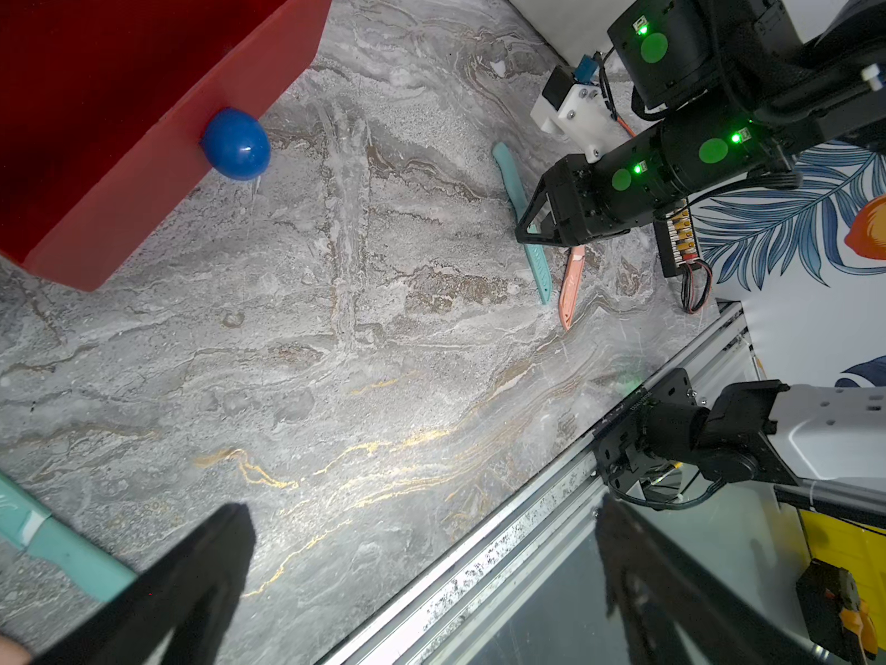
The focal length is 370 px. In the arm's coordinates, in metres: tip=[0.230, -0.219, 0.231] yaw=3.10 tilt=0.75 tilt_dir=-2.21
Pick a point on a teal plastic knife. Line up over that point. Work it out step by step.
Teal plastic knife: pixel (1, 509)
Where the gripper would land: (295, 420)
Gap right in the image: about -0.158 m
Gap up in the image: about -0.038 m
Image right, in the arm's axes = (cos(yaw), sin(yaw)) = (cos(3.10), sin(3.10)) = (-0.999, 0.042)
Image up, in the arm's axes = (-sin(yaw), cos(yaw)) = (-0.042, -0.999)
Move = gap right * image right + gap up * image up = -0.158 * (-0.999, 0.042) + (-0.038) * (-0.042, -0.999) = (0.159, 0.031) m
Target = tip + move = (0.230, -0.219) + (0.159, 0.031) = (0.389, -0.188) m
Distance to move = sqrt(0.159^2 + 0.031^2) = 0.162 m
Lined up before the move (within 0.02 m)? 0.162 >= 0.02, so no
